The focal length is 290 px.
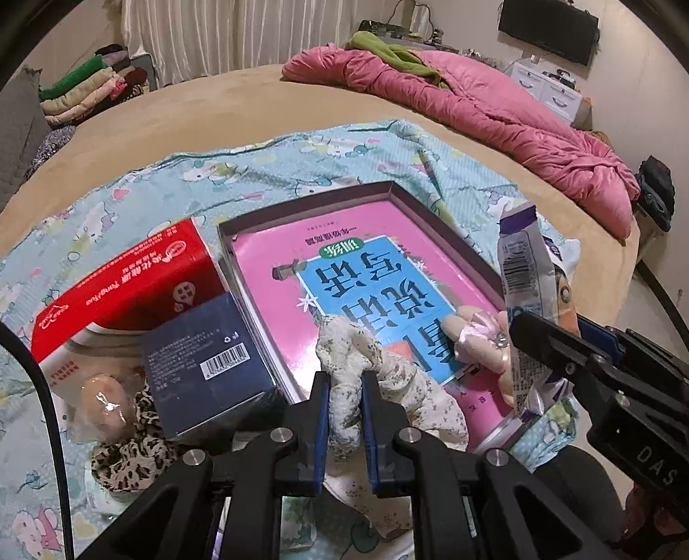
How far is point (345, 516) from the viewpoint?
5.65 inches

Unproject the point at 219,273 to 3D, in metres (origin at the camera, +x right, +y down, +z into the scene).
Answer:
(-0.086, -0.005, 0.184)

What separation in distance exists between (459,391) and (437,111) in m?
0.75

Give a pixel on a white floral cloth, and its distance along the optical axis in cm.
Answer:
[350,352], 12.0 cm

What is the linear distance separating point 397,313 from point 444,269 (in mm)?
86

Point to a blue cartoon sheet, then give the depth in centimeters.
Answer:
(210, 177), 39.9 centimeters

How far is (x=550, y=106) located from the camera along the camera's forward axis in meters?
1.25

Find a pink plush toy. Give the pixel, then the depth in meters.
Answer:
(474, 330), 0.215 meters

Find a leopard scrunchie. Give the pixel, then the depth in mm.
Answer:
[126,454], 110 mm

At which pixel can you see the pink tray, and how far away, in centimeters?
(396, 195), 35.9 centimeters

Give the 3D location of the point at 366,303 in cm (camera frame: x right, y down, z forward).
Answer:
(2.0, 2.1, 25.7)

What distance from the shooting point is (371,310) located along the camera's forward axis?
25.2 centimetres

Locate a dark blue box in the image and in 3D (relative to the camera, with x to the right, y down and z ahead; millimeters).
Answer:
(206, 352), at (-82, 42, 151)

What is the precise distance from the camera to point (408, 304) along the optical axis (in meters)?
0.26

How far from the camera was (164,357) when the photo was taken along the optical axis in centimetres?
14.5

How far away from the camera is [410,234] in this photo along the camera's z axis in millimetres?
331

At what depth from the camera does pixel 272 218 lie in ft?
0.99

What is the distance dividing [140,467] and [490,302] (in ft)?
1.09

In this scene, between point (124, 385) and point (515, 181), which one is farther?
point (515, 181)

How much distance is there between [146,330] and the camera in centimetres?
15.9

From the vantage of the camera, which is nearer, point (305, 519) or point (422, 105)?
point (305, 519)

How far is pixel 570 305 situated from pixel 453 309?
0.510ft

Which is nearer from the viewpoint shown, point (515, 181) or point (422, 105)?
point (515, 181)
